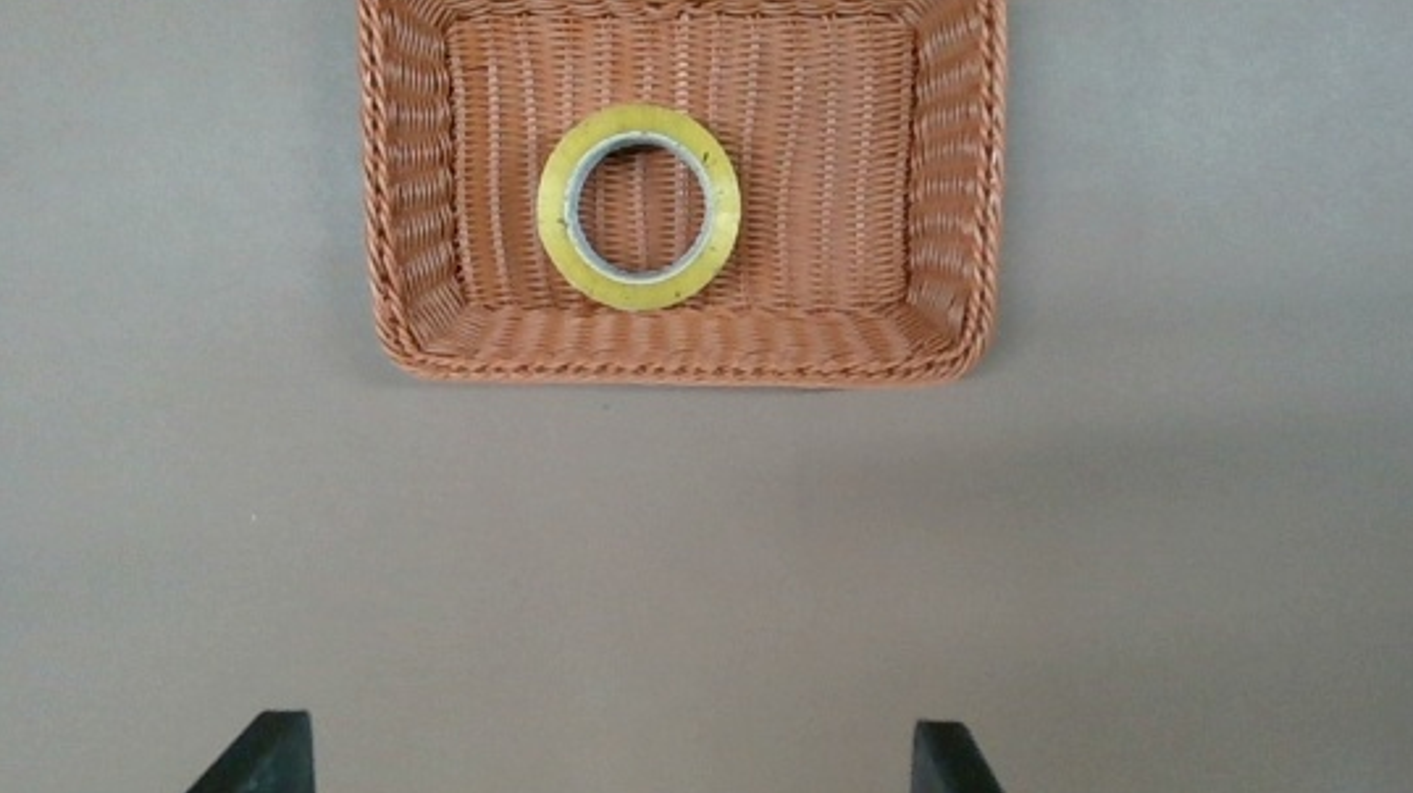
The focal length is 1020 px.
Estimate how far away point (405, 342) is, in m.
0.570
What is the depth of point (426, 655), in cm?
66.1
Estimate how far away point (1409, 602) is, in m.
0.648
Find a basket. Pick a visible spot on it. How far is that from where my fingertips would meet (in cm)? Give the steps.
Where the fingertips would meet: at (614, 776), depth ~ 16.4 cm
Basket: at (413, 145), depth ~ 57.9 cm
Forward = object depth - fingertip depth = 57.9 - 16.4 = 41.5 cm
Right of the fingertips ~ -14.0 cm
Down from the fingertips ~ -20.3 cm
Straight-line distance = sqrt(forward**2 + right**2 + down**2) = sqrt(41.5**2 + (-14.0)**2 + (-20.3)**2) = 48.3 cm
